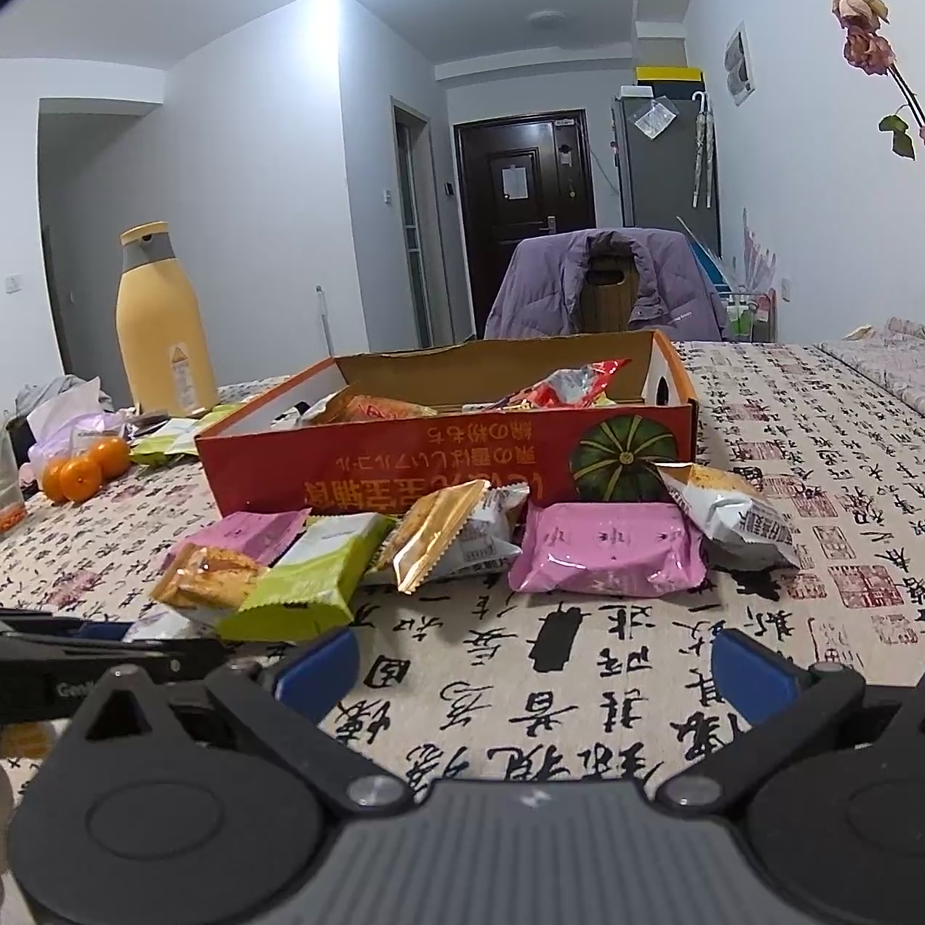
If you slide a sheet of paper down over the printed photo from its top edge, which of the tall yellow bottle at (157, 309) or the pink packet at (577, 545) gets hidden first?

the tall yellow bottle

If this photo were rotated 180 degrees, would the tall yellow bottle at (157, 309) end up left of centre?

no

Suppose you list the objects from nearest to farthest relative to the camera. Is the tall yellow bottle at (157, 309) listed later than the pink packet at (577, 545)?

yes

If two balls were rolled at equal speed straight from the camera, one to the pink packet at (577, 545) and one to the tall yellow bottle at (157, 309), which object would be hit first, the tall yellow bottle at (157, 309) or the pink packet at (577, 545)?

the pink packet

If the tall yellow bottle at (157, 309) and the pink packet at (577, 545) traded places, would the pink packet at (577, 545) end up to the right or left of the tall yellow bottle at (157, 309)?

left

